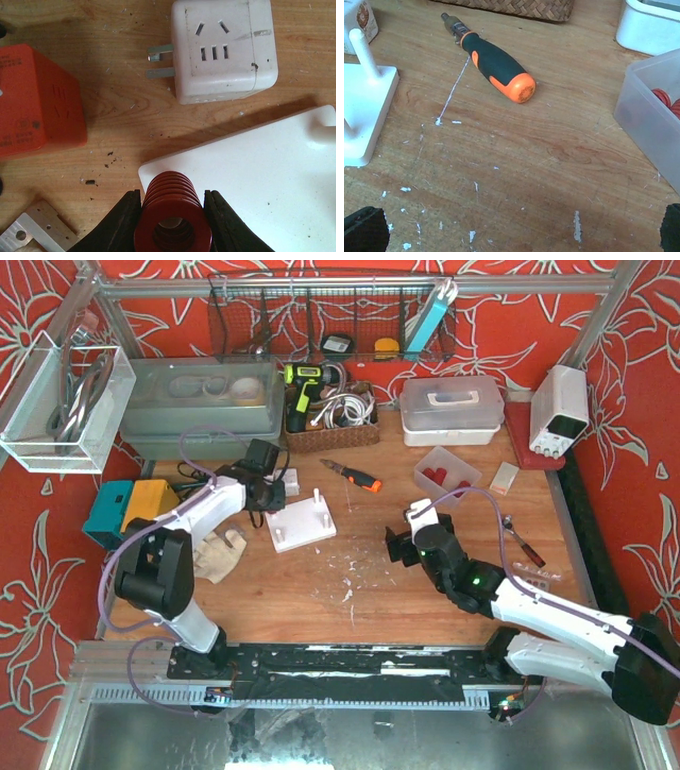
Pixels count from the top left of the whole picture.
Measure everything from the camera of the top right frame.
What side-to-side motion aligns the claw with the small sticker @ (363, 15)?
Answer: Left 0.196 m
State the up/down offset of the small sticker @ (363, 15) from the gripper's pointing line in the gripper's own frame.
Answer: Up 0.027 m
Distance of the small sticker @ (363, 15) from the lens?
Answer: About 0.347 m
